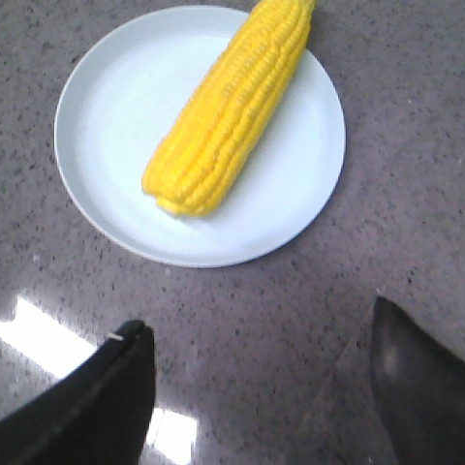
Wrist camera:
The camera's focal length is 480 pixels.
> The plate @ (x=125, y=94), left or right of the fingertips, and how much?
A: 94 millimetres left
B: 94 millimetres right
A
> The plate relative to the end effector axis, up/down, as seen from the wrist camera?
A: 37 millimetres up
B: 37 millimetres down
A
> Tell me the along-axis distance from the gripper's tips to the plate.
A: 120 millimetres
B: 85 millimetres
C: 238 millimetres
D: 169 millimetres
C
